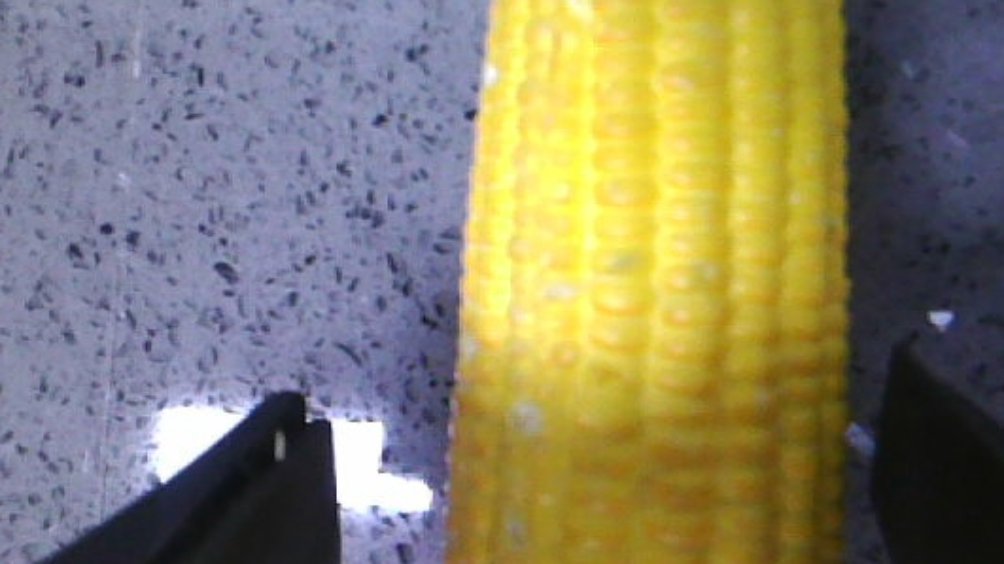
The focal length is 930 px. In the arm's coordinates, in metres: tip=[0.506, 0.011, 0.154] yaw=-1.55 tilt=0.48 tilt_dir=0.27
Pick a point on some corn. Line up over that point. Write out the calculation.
Corn: at (655, 239)
Spot straight below the gripper: (605, 453)
Offset right in the picture ≈ 0.009 m
Offset up in the picture ≈ 0.026 m
Picture right, in the arm's axes = (cos(yaw), sin(yaw)) = (cos(-1.55), sin(-1.55)) = (0.021, -1.000)
Picture up, in the arm's axes = (-sin(yaw), cos(yaw)) = (1.000, 0.021)
Move = offset right · picture right + offset up · picture up = 0.009 · (0.021, -1.000) + 0.026 · (1.000, 0.021) = (0.026, -0.008) m
Goal = tip + move = (0.506, 0.011) + (0.026, -0.008) = (0.532, 0.003) m
Length of the move = √(0.026² + (-0.008)²) = 0.027 m
Lined up already (within 0.02 m)? 0.027 ≥ 0.02, so no
